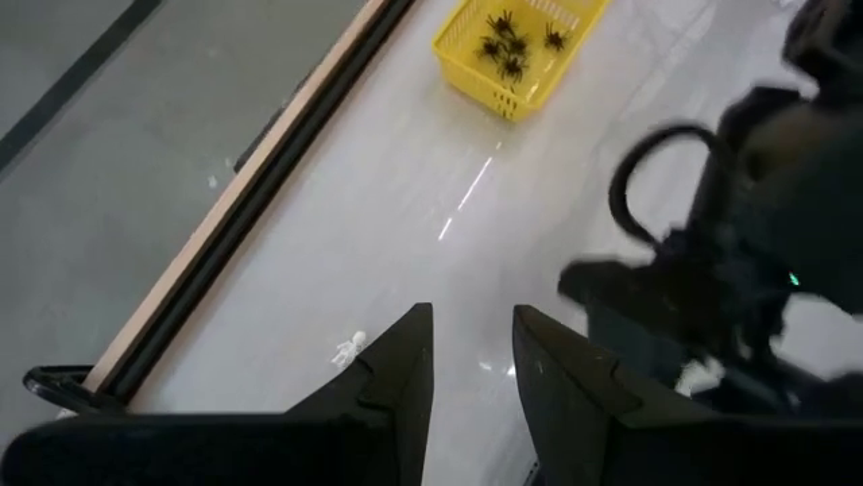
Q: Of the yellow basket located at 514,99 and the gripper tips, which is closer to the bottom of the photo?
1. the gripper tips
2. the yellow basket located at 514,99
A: 1. the gripper tips
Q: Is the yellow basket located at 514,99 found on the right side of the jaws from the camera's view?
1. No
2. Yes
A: 2. Yes
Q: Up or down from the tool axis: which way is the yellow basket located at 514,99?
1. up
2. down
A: 1. up
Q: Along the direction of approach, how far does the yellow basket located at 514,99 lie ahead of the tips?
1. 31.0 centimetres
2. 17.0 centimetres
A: 1. 31.0 centimetres
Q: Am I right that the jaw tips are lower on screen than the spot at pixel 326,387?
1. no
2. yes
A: 1. no
